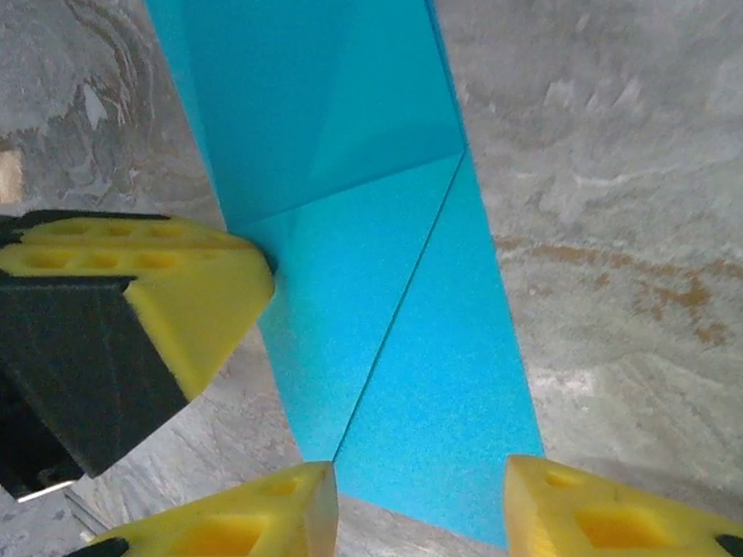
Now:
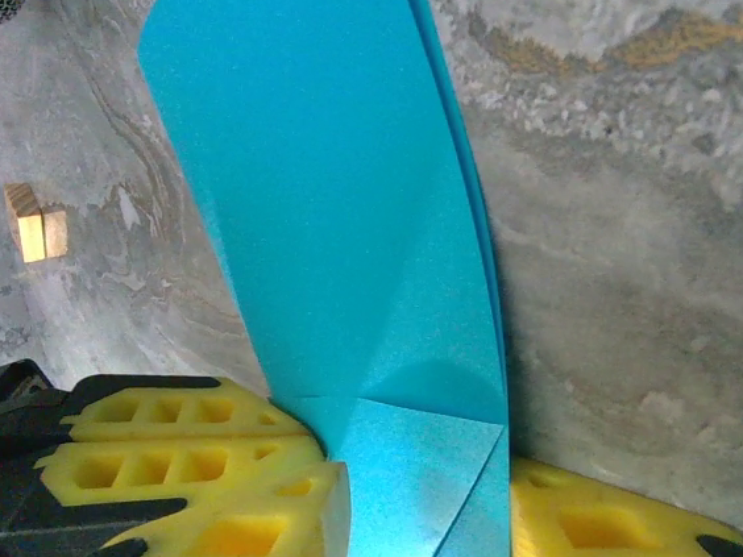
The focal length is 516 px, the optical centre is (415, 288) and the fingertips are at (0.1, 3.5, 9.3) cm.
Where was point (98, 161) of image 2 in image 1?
[60, 64]
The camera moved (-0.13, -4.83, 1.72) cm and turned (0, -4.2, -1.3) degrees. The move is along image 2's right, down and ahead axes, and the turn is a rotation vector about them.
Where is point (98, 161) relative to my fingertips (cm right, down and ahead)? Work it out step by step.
In image 1: (60, 64)
Lens distortion: small
With the camera's turn undone = (60, 64) rotated by (0, 4.2, 1.3) degrees = (118, 67)
Parallax in y = 67 - 161 = -94 px
Pixels from centre = 67 - 288 = -221 px
Depth = (focal length * move down - pixels from centre * move ahead) / parallax = (516 * (-4.83) - (-221) * 1.72) / (-94) = (-2492.28 - (-380.12)) / (-94) = -2112.16 / (-94) = 22.5 cm
Right of the camera ~ -14.0 cm
Down from the camera ~ -5.6 cm
From the fingertips = (right, down, depth) - fingertips = (-14.0, -5.6, 22.5) - (0.1, 3.5, 9.3) = (-14.1, -9.1, 13.2) cm
Between the fingers? no
